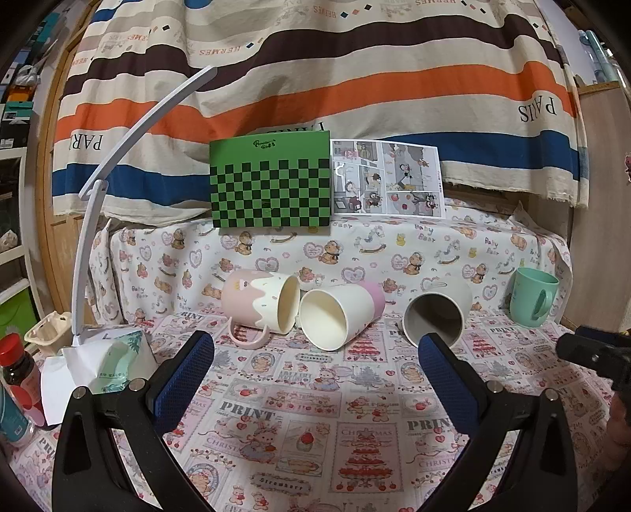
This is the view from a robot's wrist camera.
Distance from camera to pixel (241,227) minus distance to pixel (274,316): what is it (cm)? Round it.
The gap is 5 cm.
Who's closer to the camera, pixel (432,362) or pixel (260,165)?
Pixel (432,362), it seems.
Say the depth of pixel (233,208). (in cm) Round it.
Close to 33 cm.
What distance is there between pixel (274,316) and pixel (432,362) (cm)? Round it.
Around 22 cm, point to point.
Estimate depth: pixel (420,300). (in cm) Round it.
Roughly 31 cm from the viewpoint.
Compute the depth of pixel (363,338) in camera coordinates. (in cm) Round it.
I'd estimate 32 cm.
